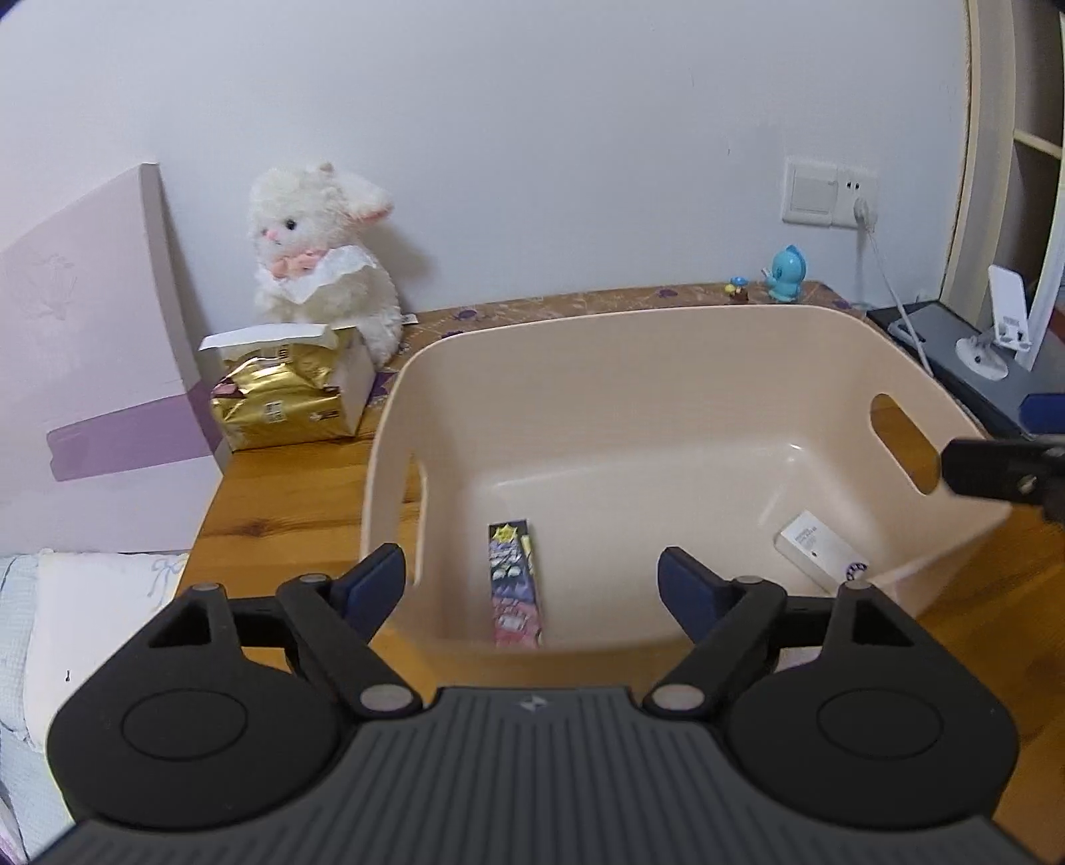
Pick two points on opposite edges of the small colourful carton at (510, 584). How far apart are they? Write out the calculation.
Real size ≈ 2.3 cm
Endpoints: (491, 586), (534, 583)
Size in the image = √((534 - 491)² + (586 - 583)²) = 43 px
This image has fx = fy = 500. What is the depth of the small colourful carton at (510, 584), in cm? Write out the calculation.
Distance from the camera = focal length × real size / size in the image = 500 × 2.3 / 43 = 26.7 cm
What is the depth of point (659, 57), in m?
0.433
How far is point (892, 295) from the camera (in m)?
0.643
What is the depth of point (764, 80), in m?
0.450
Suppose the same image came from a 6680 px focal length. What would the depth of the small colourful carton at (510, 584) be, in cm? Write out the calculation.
Distance from the camera = focal length × real size / size in the image = 6680 × 2.3 / 43 = 357.3 cm
